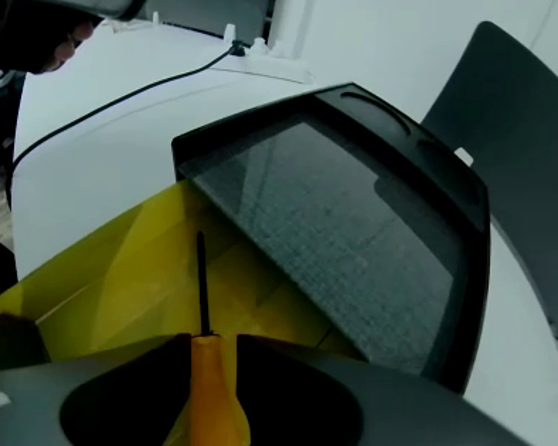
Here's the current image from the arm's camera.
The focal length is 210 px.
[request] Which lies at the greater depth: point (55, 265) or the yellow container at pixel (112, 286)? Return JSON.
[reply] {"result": "yellow container at pixel (112, 286)"}
